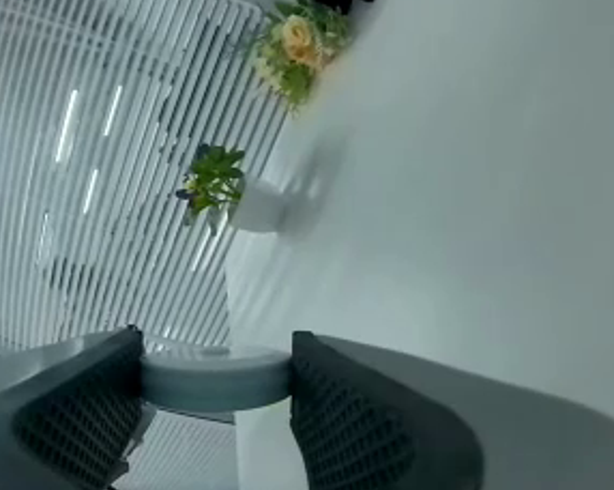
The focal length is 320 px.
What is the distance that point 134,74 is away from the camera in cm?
49.3

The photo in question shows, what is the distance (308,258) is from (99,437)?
290mm

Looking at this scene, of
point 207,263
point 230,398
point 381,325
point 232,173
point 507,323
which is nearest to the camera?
point 230,398

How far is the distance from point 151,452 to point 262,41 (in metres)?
1.197

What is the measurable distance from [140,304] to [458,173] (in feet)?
2.412

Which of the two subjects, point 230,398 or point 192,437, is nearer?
point 230,398

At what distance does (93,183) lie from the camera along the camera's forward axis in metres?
0.562

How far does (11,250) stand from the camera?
568 millimetres

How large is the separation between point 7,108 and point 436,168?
2.430 feet

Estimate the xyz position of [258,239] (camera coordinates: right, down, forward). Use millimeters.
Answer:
(-76, -7, 524)

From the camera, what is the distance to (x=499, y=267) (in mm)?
162

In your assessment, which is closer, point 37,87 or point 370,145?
point 370,145

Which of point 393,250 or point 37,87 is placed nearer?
point 393,250

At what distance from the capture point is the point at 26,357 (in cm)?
5.8

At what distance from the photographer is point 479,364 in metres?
0.157

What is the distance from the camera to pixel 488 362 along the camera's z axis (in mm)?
154

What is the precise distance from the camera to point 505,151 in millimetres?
171

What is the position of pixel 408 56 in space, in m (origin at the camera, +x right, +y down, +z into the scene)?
(0.099, -0.161, 0.266)

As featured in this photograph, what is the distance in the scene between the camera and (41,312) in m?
0.661

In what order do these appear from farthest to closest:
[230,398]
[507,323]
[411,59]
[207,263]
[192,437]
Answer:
[192,437], [207,263], [411,59], [507,323], [230,398]

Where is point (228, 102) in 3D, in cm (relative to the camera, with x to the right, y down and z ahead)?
(-14.1, -27.0, 56.7)

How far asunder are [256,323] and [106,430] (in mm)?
358

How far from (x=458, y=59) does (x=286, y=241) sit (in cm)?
27.7
